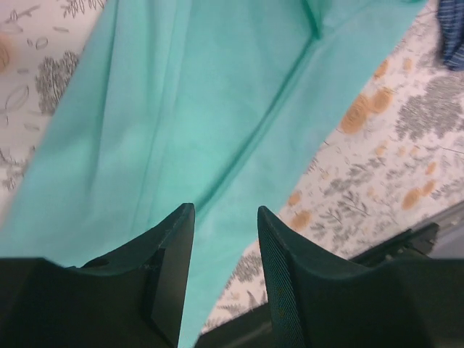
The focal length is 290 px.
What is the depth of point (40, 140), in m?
0.20
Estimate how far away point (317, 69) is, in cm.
27.5
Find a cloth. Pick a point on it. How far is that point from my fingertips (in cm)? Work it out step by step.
Where the fingertips would meet: at (223, 211), depth ≈ 14.9 cm
Cloth: at (187, 97), depth ≈ 23.3 cm
Ahead = object depth − fingertip depth = 23.3 − 14.9 = 8.4 cm
Right of the fingertips ≈ -3.1 cm
Down from the fingertips ≈ -8.3 cm
Straight-line distance = √(ahead² + right² + down²) = √(8.4² + (-3.1)² + (-8.3)²) = 12.2 cm
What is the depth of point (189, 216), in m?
0.13
